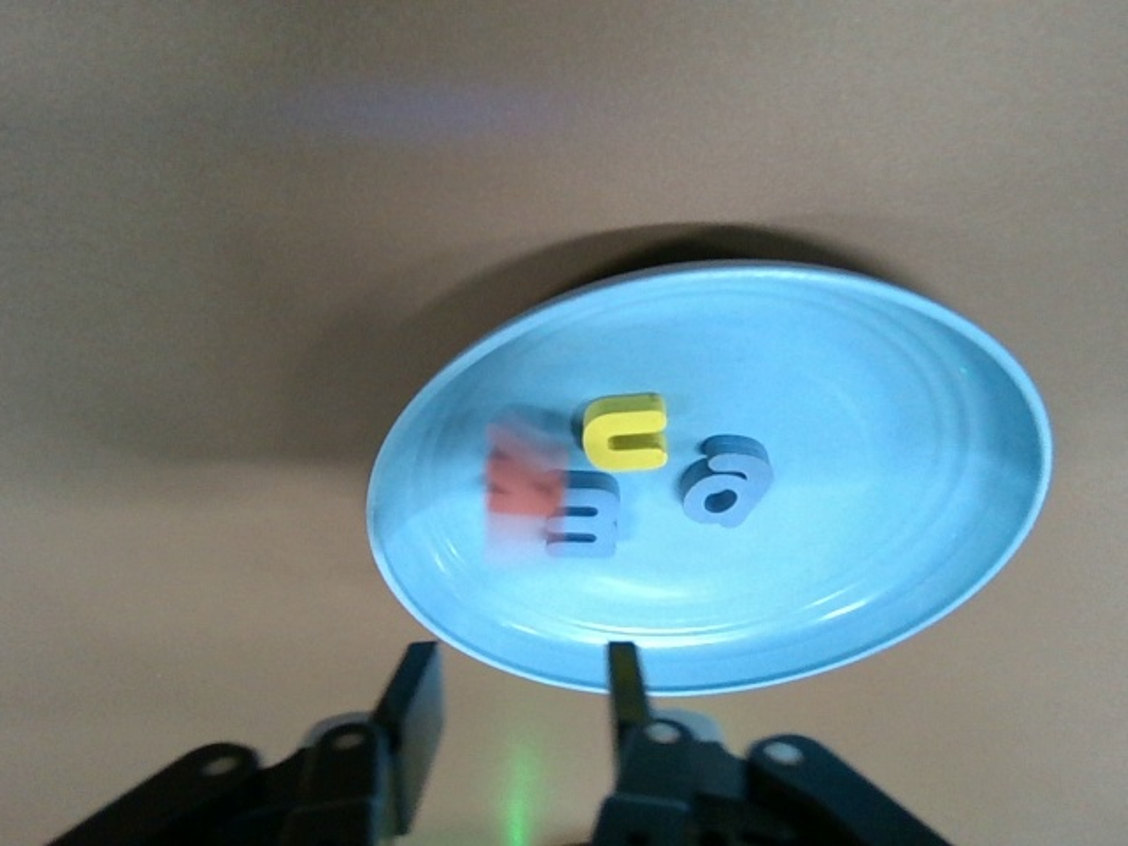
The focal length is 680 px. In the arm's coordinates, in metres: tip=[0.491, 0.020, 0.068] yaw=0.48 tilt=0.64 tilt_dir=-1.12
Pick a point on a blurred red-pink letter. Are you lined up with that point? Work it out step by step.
Blurred red-pink letter: pixel (524, 496)
Going straight down, the gripper lands at: (532, 498)
Offset right in the picture: about -0.003 m
Offset up in the picture: about 0.000 m
Picture right, in the arm's axes = (cos(yaw), sin(yaw)) = (cos(0.48), sin(0.48)) = (0.887, 0.462)
Picture up, in the arm's axes = (-sin(yaw), cos(yaw)) = (-0.462, 0.887)
Move = offset right * picture right + offset up * picture up = -0.003 * (0.887, 0.462) + 0.000 * (-0.462, 0.887) = (-0.003, -0.001) m
New position = tip + move = (0.491, 0.020) + (-0.003, -0.001) = (0.488, 0.019) m
Length of the move = sqrt((-0.003)^2 + (-0.001)^2) = 0.003 m
Lined up (within 0.02 m)? 0.003 < 0.02, so yes
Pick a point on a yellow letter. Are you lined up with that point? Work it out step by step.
Yellow letter: pixel (626, 432)
Going straight down, the gripper lands at: (532, 498)
Offset right in the picture: about 0.027 m
Offset up in the picture: about 0.023 m
Picture right, in the arm's axes = (cos(yaw), sin(yaw)) = (cos(0.48), sin(0.48)) = (0.887, 0.462)
Picture up, in the arm's axes = (-sin(yaw), cos(yaw)) = (-0.462, 0.887)
Move = offset right * picture right + offset up * picture up = 0.027 * (0.887, 0.462) + 0.023 * (-0.462, 0.887) = (0.013, 0.033) m
New position = tip + move = (0.491, 0.020) + (0.013, 0.033) = (0.504, 0.053) m
Length of the move = sqrt(0.013^2 + 0.033^2) = 0.035 m
Lined up (within 0.02 m)? 0.035 >= 0.02, so no
